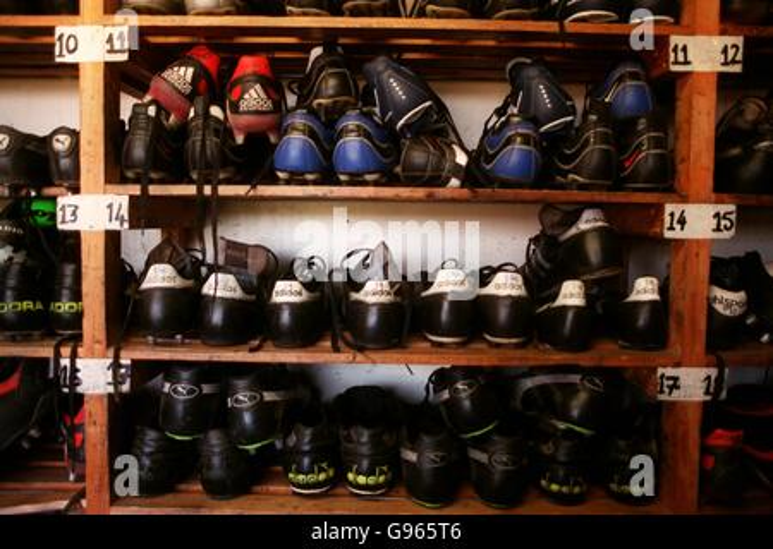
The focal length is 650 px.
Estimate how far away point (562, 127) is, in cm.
86.0
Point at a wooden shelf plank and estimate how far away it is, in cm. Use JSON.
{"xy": [371, 26], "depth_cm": 81.6}
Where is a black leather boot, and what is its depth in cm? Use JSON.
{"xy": [368, 438], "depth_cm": 85.0}
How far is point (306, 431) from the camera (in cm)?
85.4
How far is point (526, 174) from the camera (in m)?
0.821
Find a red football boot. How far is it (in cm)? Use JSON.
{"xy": [255, 100], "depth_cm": 83.2}
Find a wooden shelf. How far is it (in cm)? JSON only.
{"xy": [404, 194], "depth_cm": 81.5}
